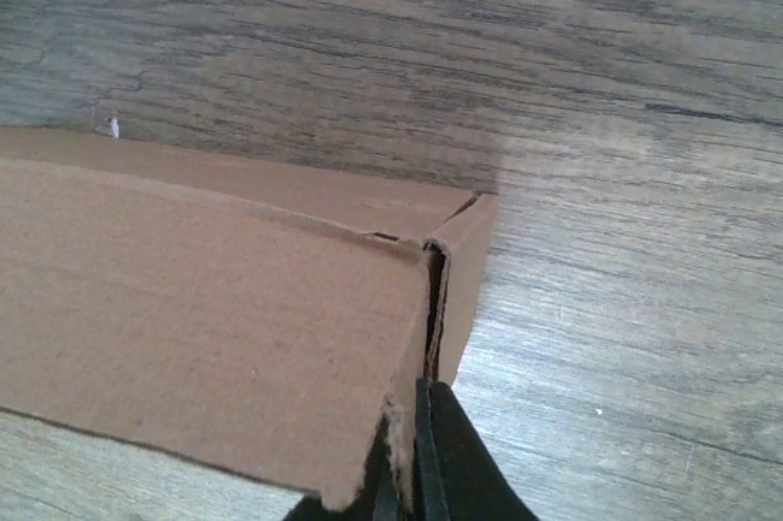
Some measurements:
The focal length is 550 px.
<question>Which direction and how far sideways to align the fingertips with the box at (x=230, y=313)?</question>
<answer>2.8 centimetres left</answer>
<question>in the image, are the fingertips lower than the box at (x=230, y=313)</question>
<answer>yes</answer>
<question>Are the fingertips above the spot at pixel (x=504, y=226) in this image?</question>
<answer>no</answer>
